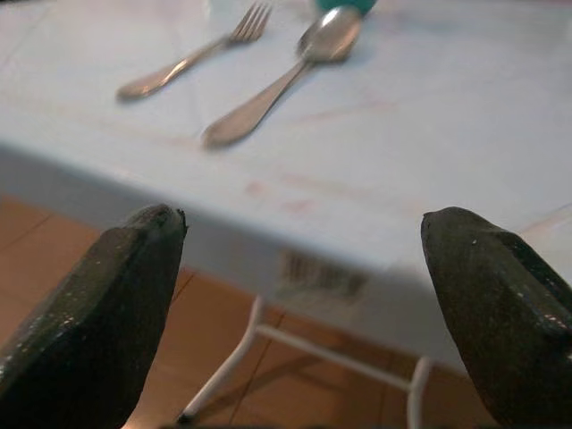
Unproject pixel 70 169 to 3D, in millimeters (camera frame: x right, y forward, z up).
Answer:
(-98, 165, 16)

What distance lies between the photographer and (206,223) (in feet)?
0.48

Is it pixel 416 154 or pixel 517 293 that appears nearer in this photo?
pixel 517 293

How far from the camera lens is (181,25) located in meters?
0.34

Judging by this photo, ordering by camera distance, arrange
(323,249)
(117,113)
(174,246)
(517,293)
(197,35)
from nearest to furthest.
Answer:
(517,293), (174,246), (323,249), (117,113), (197,35)

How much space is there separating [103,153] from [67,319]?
0.12 meters

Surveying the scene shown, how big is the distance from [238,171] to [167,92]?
0.09m

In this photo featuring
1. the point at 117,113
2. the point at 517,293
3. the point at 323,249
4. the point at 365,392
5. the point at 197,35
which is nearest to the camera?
the point at 517,293

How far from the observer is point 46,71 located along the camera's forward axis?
235 millimetres

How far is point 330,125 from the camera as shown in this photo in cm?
19.0

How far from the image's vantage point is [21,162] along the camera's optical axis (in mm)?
175

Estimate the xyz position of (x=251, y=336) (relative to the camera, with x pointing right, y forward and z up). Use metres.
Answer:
(-0.070, 0.753, -0.272)

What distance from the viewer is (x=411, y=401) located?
73.9 cm

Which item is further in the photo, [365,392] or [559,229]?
[365,392]

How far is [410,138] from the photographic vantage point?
18.2cm

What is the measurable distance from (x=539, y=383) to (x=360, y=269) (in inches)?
2.63

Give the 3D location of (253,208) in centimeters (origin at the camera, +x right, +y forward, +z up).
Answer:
(-1.2, 14.1, -0.1)

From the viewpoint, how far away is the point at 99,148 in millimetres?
165

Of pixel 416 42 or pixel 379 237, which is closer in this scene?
pixel 379 237

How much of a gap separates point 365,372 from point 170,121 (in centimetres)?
81.4

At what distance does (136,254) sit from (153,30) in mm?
312

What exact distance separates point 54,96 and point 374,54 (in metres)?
0.22

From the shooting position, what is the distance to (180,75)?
0.780 feet
